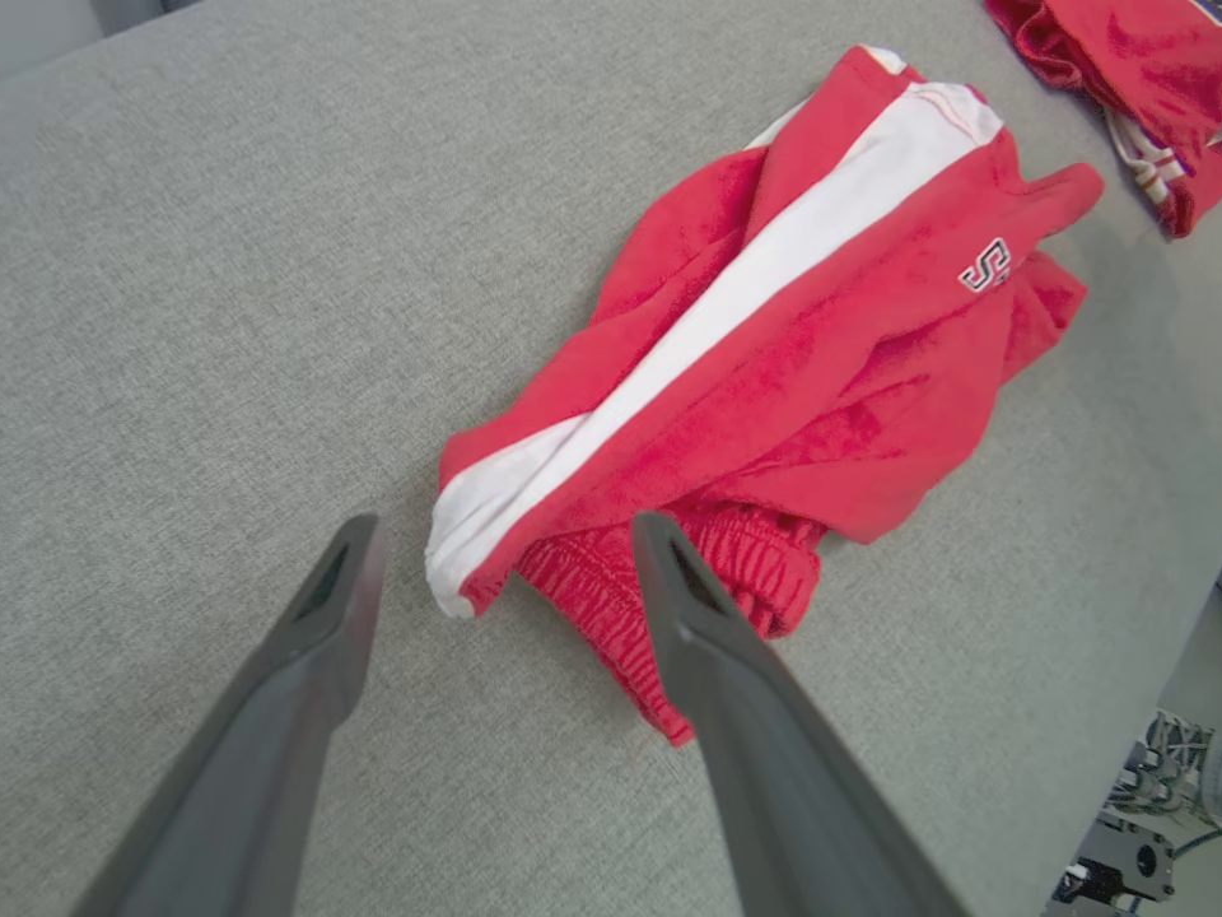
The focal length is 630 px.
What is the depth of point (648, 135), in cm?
24.8
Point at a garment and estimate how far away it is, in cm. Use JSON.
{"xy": [830, 357], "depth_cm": 17.9}
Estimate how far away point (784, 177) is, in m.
0.212
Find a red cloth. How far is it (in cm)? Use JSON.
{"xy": [1148, 77], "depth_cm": 31.4}
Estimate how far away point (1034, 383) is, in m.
0.262
